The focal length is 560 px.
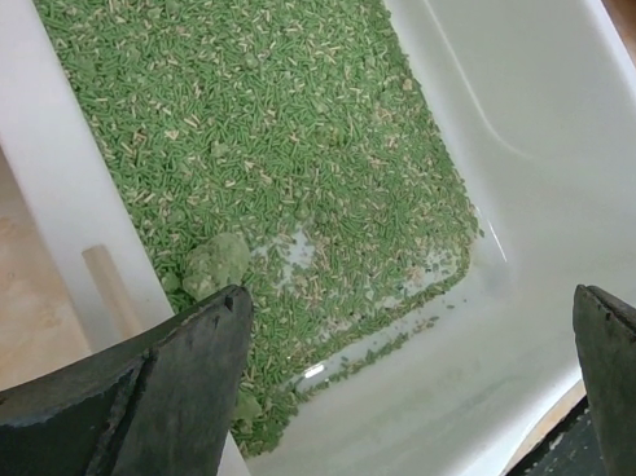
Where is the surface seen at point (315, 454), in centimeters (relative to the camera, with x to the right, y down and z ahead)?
(0.0, 12.1, 31.7)

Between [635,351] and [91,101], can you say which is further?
[91,101]

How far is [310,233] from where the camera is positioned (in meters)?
0.353

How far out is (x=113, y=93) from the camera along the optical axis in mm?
311

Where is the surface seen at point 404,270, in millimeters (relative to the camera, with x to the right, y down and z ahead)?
(59, 22, 373)

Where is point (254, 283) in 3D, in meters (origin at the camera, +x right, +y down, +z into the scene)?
(-0.035, 0.026, 0.330)

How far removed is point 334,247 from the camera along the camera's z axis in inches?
14.07

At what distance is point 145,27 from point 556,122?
258 millimetres

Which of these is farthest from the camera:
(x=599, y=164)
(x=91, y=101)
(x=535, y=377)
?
(x=599, y=164)

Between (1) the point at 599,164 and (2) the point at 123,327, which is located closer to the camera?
(2) the point at 123,327

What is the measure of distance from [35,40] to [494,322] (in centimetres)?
32.1

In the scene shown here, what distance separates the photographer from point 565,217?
0.361 m

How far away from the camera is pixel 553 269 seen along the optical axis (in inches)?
14.78

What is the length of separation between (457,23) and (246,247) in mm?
229

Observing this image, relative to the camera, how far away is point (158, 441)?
0.334 ft

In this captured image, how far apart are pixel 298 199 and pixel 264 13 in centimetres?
12.6

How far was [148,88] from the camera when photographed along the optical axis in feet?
1.066

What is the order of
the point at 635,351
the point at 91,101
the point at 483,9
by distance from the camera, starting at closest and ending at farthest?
the point at 635,351, the point at 91,101, the point at 483,9

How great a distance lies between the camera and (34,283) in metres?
0.291

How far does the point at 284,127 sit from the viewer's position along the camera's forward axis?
0.359m

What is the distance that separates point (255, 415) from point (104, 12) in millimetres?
236

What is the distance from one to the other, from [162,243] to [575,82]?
0.854 ft

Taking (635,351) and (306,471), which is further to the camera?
(306,471)
